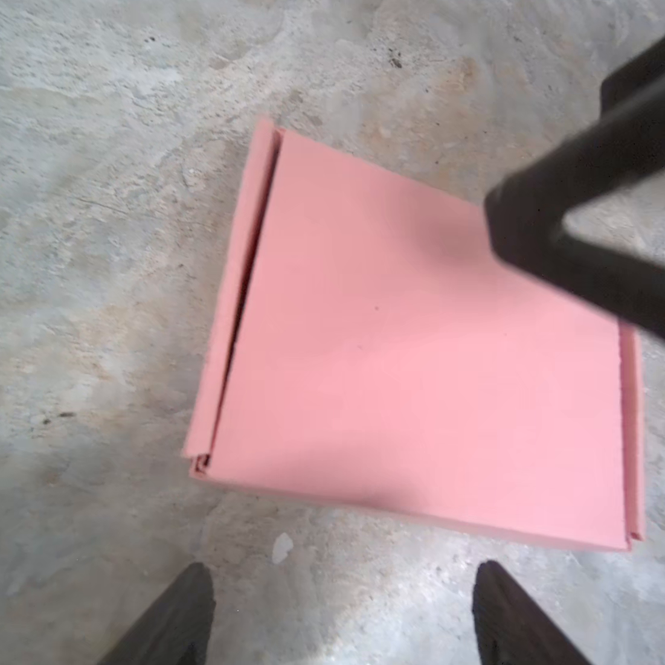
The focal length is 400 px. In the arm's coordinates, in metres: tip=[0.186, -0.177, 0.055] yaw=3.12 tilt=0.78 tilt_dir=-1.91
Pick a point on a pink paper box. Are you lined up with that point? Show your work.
Pink paper box: at (412, 383)
Where the gripper would land if it went straight down: (293, 545)
Offset right in the picture ≈ 0.027 m
Offset up in the picture ≈ 0.048 m
Picture right, in the arm's axes = (cos(yaw), sin(yaw)) = (cos(3.12), sin(3.12)) = (-1.000, 0.022)
Picture up, in the arm's axes = (-sin(yaw), cos(yaw)) = (-0.022, -1.000)
Move = offset right × picture right + offset up × picture up = 0.027 × (-1.000, 0.022) + 0.048 × (-0.022, -1.000) = (-0.028, -0.047) m
Target = tip + move = (0.186, -0.177) + (-0.028, -0.047) = (0.158, -0.224) m
Distance to move = √((-0.028)² + (-0.047)²) = 0.055 m
Lined up (within 0.02 m)? 0.055 ≥ 0.02, so no
